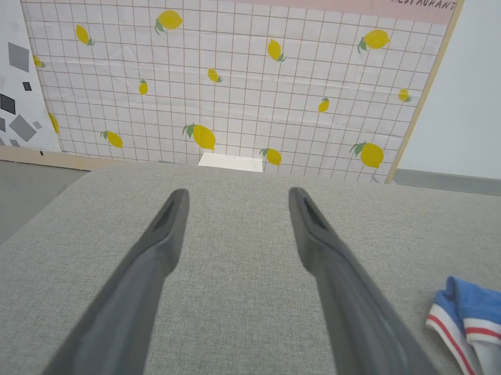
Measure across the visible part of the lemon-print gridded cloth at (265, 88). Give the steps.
Real size ≈ 115.0 cm
Edges: (38, 68), (418, 102)
Apparent size = sqrt((418 - 38)^2 + (102 - 68)^2) = 382 px
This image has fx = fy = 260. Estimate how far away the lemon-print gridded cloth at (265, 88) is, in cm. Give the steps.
Distance = focal length * real size / apparent size = 260 * 115.0 / 382 = 78.3 cm
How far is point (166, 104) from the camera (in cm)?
80.8
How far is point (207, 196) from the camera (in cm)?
32.5
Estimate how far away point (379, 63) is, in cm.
68.2
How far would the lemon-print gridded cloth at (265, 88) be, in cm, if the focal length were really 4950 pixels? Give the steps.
Distance = focal length * real size / apparent size = 4950 * 115.0 / 382 = 1490.2 cm
